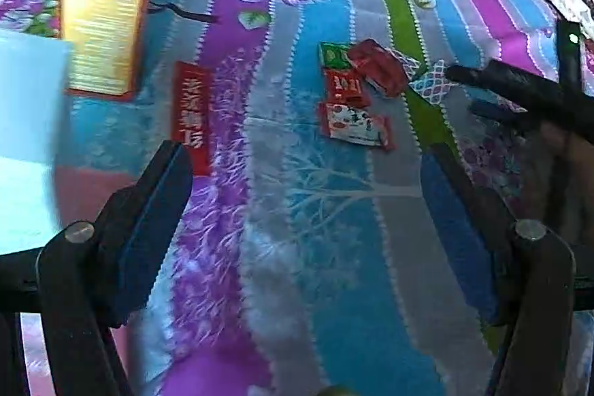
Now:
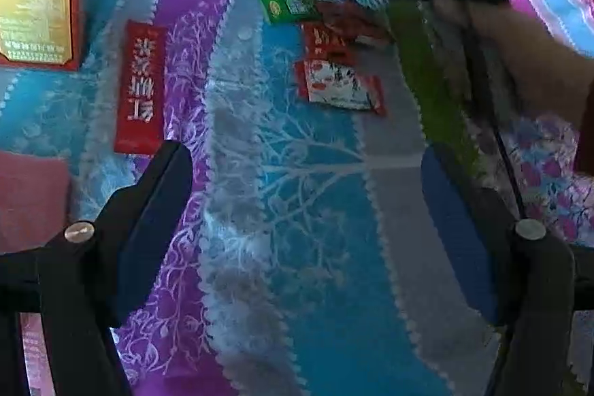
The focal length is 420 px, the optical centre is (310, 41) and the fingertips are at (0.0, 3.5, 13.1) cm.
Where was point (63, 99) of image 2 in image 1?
[122, 126]
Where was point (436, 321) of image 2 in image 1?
[433, 317]
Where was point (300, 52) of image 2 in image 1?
[323, 95]
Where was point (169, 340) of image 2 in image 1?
[217, 319]
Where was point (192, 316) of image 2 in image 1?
[234, 302]
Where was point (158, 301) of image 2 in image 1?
[208, 290]
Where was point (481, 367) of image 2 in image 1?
[476, 361]
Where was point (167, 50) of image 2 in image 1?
[212, 89]
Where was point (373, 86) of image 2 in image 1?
[384, 127]
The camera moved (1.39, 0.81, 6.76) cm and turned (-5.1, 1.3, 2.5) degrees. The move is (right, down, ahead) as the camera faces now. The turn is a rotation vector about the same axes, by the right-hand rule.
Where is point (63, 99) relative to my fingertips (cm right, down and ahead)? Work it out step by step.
In image 1: (122, 126)
Lens distortion: too large to triangulate
Depth ≈ 27.4 cm
Right of the camera ≈ -18.6 cm
Down from the camera ≈ 4.4 cm
Offset = (right, down, depth) - fingertips = (-18.6, 4.4, 27.4) - (0.0, 3.5, 13.1) = (-18.6, 0.9, 14.3) cm
Would closing now pinch that exact spot? no
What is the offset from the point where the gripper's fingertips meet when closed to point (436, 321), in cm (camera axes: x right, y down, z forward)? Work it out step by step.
In image 1: (433, 317)
Lens distortion: too large to triangulate
Depth ≈ 20.9 cm
Right of the camera ≈ 7.8 cm
Down from the camera ≈ 17.3 cm
Offset = (right, down, depth) - fingertips = (7.8, 17.3, 20.9) - (0.0, 3.5, 13.1) = (7.8, 13.8, 7.8) cm
Would closing now pinch that exact spot? no
